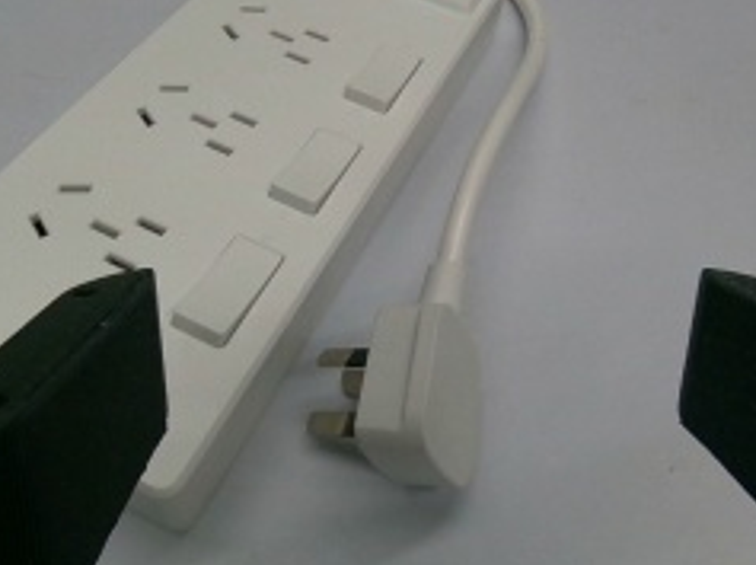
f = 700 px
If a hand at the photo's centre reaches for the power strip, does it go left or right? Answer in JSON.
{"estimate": "left"}

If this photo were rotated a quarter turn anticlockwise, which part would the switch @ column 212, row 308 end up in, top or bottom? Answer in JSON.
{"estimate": "bottom"}

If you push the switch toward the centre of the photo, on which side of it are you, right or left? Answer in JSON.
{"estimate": "left"}

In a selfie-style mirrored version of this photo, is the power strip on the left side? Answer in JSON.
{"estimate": "no"}

